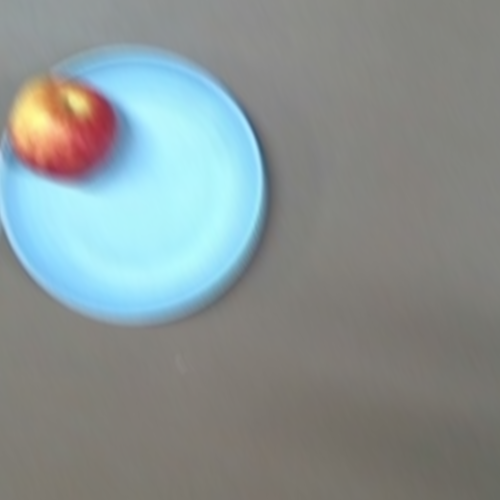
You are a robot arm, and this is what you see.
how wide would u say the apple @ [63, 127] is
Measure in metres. 0.074 meters
